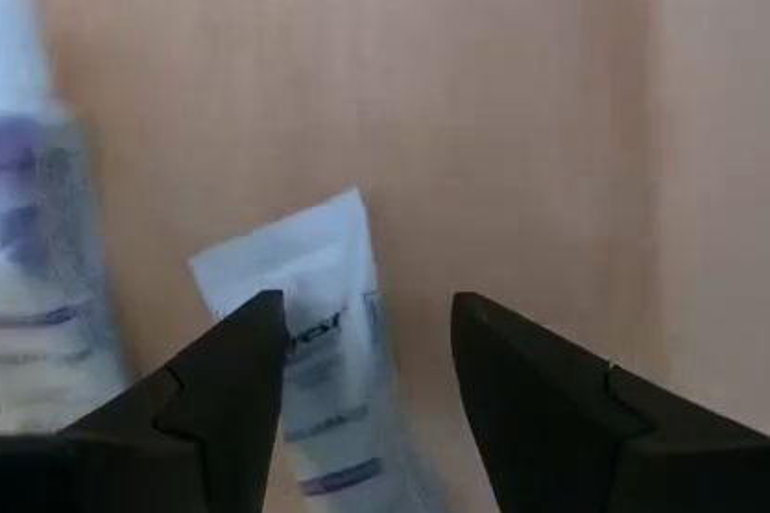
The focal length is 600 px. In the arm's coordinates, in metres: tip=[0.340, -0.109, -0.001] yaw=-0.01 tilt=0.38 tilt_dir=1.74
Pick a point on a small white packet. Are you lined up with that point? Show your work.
Small white packet: at (305, 257)
Where the gripper would land: (372, 322)
Error right in the picture ≈ -0.012 m
Error up in the picture ≈ 0.012 m
Picture right, in the arm's axes = (cos(yaw), sin(yaw)) = (cos(-0.01), sin(-0.01)) = (1.000, -0.010)
Picture up, in the arm's axes = (-sin(yaw), cos(yaw)) = (0.010, 1.000)
Move = error right × picture right + error up × picture up = -0.012 × (1.000, -0.010) + 0.012 × (0.010, 1.000) = (-0.012, 0.012) m
Target = tip + move = (0.340, -0.109) + (-0.012, 0.012) = (0.328, -0.097) m
Distance to move = √((-0.012)² + 0.012²) = 0.017 m
Lined up (within 0.02 m)? 0.017 < 0.02, so yes
